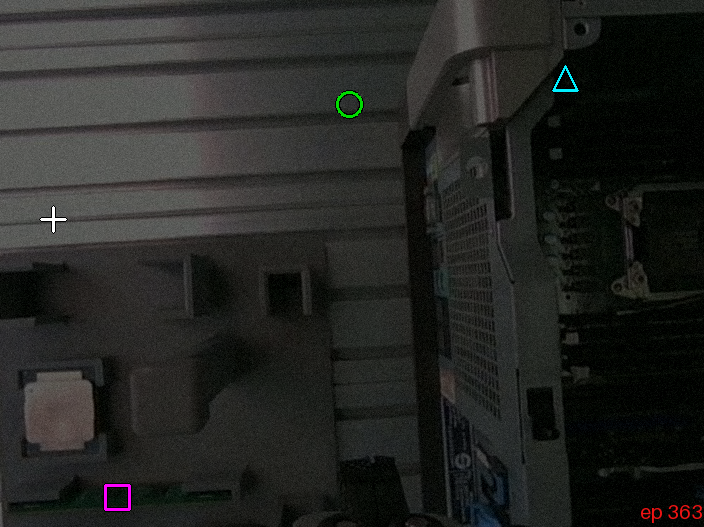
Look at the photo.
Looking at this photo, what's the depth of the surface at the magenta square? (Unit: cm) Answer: 34.3
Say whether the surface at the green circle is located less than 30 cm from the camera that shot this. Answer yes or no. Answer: No
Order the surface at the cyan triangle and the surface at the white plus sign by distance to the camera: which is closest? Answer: surface at the cyan triangle
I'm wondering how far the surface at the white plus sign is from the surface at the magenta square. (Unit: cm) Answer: 18.6
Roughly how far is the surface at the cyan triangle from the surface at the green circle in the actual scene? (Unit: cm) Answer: 13.7
